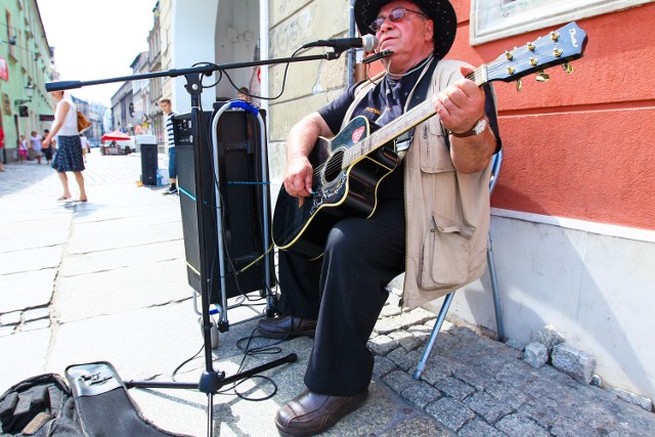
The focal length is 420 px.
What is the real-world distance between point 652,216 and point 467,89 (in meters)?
0.95

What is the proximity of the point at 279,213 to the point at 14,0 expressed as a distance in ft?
85.9

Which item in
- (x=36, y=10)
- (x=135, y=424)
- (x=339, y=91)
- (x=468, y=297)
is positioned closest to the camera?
(x=135, y=424)

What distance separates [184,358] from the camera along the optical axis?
81.5 inches

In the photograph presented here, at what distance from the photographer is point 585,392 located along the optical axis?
5.78 feet

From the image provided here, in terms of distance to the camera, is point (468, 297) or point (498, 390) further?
point (468, 297)

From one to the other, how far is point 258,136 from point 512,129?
4.19 feet

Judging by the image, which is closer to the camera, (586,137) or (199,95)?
(199,95)

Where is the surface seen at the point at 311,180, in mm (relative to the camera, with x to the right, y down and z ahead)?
(-73, -175, 1955)

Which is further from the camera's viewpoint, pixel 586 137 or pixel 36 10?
pixel 36 10

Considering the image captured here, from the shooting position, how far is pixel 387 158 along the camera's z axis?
1.65 metres

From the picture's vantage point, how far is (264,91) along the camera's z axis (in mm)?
4773

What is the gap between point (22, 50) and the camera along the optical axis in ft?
74.0

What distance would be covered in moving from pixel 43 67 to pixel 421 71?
1580 inches

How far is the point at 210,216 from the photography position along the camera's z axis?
2.05 m

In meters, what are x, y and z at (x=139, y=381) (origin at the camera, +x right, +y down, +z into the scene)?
(-0.79, 0.68, 1.78)

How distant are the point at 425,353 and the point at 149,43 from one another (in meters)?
35.5

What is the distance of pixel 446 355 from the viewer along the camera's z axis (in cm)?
206

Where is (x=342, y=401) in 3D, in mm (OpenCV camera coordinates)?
(56, 686, 1588)

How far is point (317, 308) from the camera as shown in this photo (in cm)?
221

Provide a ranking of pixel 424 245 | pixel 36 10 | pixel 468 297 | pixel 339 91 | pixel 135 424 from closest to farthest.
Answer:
pixel 135 424, pixel 424 245, pixel 468 297, pixel 339 91, pixel 36 10

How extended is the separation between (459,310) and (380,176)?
1.13 metres

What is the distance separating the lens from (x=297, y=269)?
2150 mm
